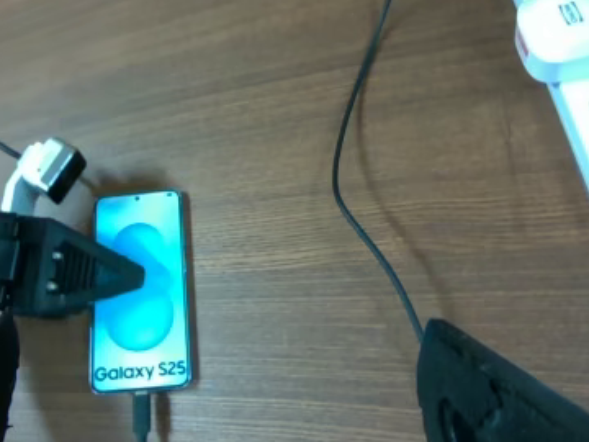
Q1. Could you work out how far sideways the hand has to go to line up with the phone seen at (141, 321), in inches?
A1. That's 2.2 inches to the left.

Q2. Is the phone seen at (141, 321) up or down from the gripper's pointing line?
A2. You'd move down.

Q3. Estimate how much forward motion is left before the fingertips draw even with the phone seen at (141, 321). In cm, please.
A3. Approximately 22.5 centimeters.

